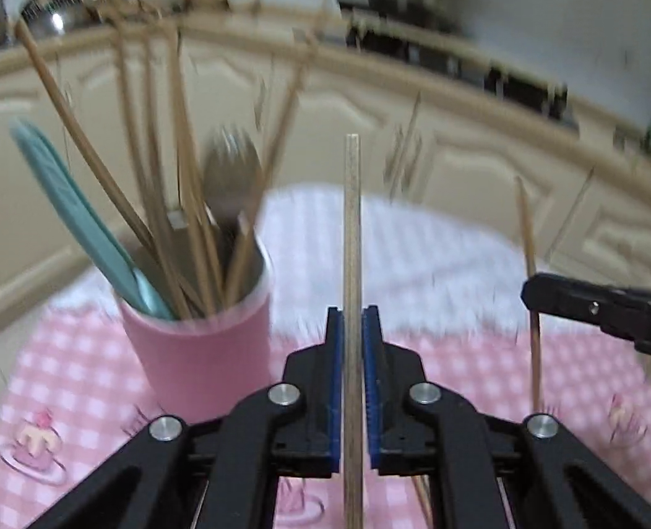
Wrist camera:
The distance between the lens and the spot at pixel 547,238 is 753 mm.
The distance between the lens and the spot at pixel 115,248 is 151 mm.
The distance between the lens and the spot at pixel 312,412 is 81 mm.
